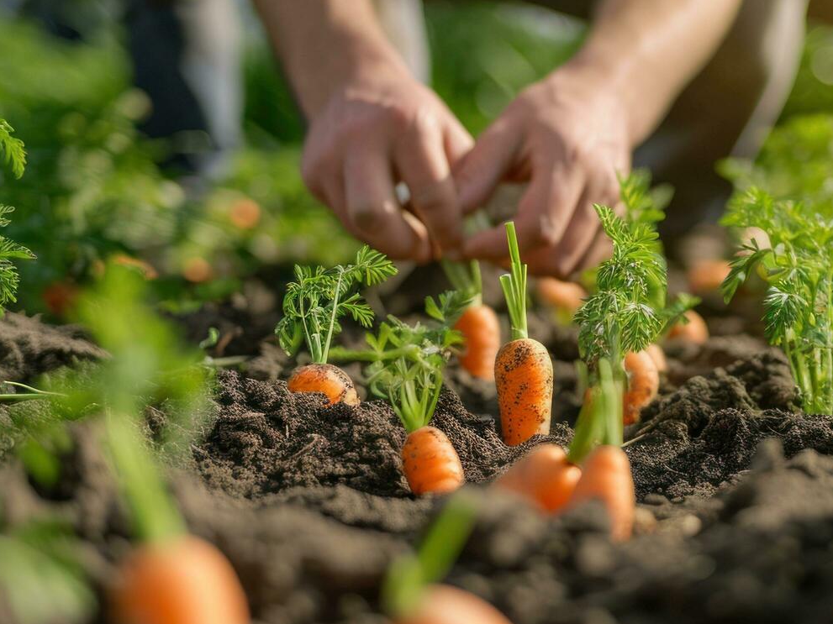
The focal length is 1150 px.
- Depth comparison between the spot at x=92, y=607 and the spot at x=376, y=149: which is farther?
- The spot at x=376, y=149 sits farther back.
- Depth comparison between the spot at x=625, y=54 and the carrot seedling at x=796, y=288: which is farther?
- The spot at x=625, y=54 sits farther back.
- How far does the camera sit from the small carrot at x=521, y=364?
- I'd say 57.6 cm.
